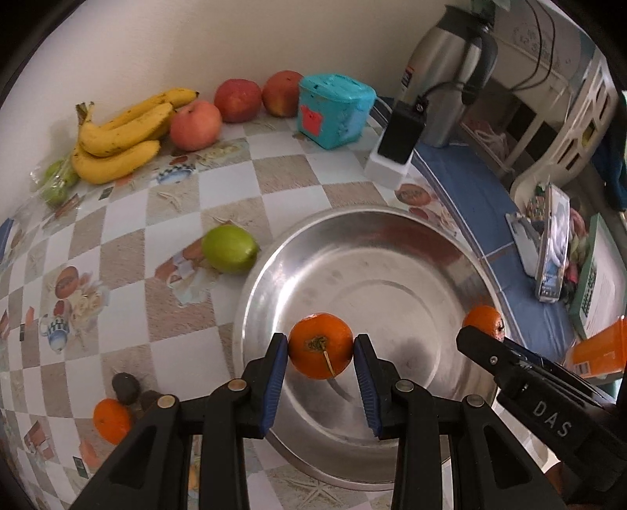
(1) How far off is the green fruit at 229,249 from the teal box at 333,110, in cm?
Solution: 19.6
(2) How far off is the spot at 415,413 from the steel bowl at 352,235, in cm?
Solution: 17.1
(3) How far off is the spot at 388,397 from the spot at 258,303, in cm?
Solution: 11.5
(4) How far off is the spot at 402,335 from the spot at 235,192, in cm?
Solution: 21.6
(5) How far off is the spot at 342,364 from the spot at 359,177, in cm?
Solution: 22.5
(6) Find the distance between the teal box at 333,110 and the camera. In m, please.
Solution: 0.226
